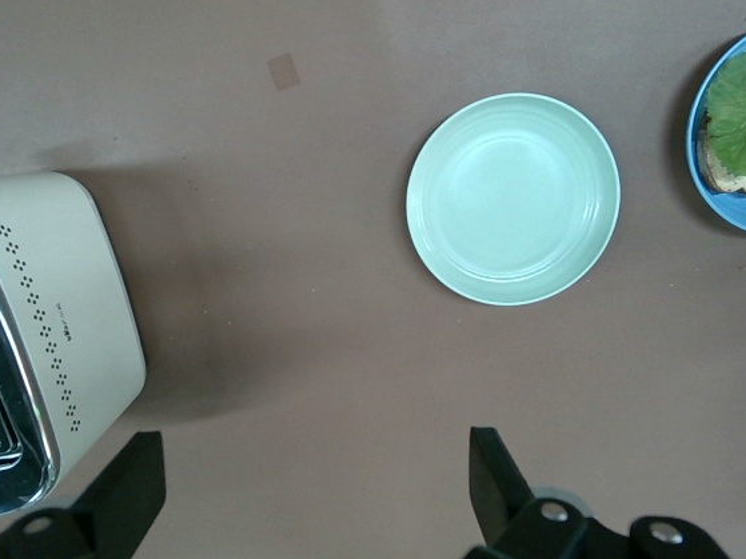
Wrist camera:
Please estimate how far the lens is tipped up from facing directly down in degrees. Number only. 15
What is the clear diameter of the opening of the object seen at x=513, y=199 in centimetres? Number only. 18.7
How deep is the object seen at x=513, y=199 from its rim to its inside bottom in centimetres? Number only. 1.2
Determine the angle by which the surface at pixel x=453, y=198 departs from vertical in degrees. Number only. 88
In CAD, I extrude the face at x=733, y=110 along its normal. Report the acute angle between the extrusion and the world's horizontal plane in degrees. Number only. 67
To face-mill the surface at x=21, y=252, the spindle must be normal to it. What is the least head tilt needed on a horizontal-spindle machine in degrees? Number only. 1
